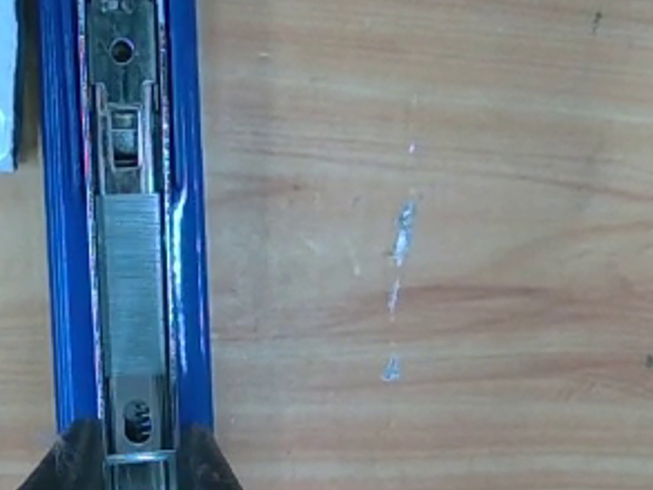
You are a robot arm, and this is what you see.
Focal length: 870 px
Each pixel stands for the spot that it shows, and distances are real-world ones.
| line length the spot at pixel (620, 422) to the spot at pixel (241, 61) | 13 cm |
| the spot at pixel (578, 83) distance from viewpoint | 21 cm |
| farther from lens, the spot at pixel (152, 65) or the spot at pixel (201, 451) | the spot at pixel (152, 65) |
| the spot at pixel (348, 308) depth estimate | 20 cm |
